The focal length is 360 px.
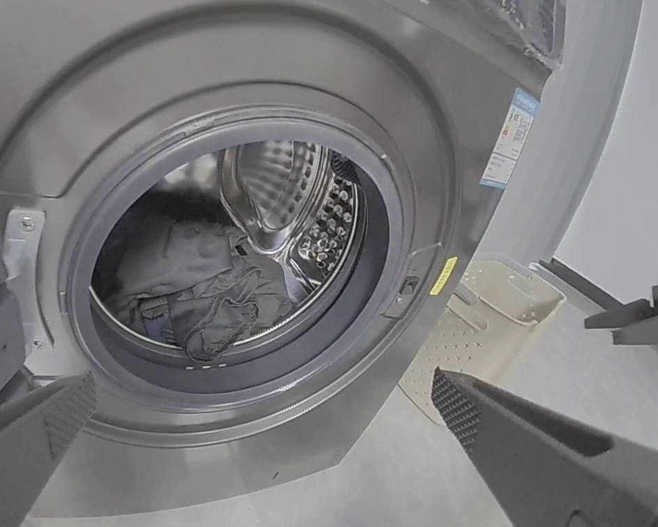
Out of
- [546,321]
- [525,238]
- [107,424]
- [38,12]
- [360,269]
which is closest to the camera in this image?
[38,12]

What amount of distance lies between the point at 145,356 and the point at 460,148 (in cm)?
39.4

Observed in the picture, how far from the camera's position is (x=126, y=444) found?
0.351m

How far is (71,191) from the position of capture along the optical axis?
188 millimetres

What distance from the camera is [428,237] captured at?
1.325 ft

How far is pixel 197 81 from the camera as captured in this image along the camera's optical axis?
0.631 ft

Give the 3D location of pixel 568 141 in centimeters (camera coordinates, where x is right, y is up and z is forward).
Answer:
(123.8, 55.6, 163.3)

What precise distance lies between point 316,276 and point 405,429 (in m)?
0.559

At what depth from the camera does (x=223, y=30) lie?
7.04 inches

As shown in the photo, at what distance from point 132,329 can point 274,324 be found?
0.181 meters

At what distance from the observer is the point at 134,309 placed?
0.412 metres

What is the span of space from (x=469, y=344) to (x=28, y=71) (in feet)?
2.852

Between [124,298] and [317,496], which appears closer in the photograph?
[124,298]

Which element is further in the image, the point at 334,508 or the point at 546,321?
the point at 546,321

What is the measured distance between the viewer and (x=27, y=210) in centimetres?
17.9

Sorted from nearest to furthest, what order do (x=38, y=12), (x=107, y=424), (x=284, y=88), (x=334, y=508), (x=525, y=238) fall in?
(x=38, y=12) → (x=284, y=88) → (x=107, y=424) → (x=334, y=508) → (x=525, y=238)

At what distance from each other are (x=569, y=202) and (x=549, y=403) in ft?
4.705

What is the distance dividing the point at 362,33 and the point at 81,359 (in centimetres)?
34.5

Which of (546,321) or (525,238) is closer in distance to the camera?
(546,321)

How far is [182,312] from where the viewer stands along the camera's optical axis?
0.426 m

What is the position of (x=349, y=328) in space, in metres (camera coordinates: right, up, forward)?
(0.024, -0.075, 0.426)

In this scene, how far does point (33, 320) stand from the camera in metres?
0.218

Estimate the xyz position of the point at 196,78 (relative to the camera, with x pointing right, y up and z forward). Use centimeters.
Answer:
(-7.8, 11.2, 19.0)
